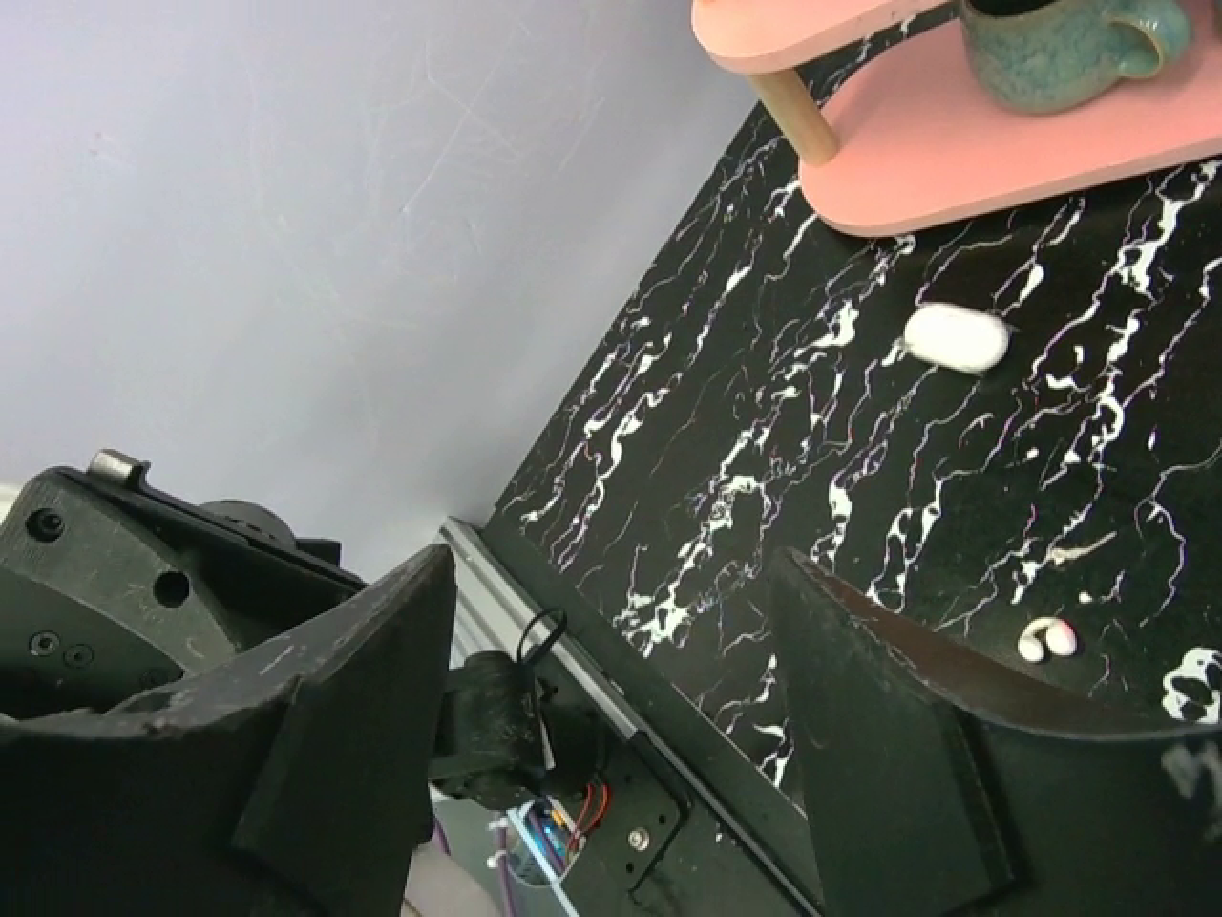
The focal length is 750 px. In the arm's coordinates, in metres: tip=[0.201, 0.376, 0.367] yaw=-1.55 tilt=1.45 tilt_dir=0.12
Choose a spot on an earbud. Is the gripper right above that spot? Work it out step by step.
Earbud: at (1058, 635)
Where the gripper would land: (1048, 776)
Offset right in the image: about 0.026 m
Offset up in the image: about 0.066 m
Image right, in the arm's axes = (cos(yaw), sin(yaw)) = (cos(-1.55), sin(-1.55)) = (0.021, -1.000)
Image up, in the arm's axes = (-sin(yaw), cos(yaw)) = (1.000, 0.021)
Move = offset right * image right + offset up * image up = 0.026 * (0.021, -1.000) + 0.066 * (1.000, 0.021) = (0.067, -0.025) m
Goal = tip + move = (0.201, 0.376) + (0.067, -0.025) = (0.268, 0.351) m
Length of the move = sqrt(0.067^2 + (-0.025)^2) = 0.072 m
Lined up (within 0.02 m)? 0.072 >= 0.02, so no
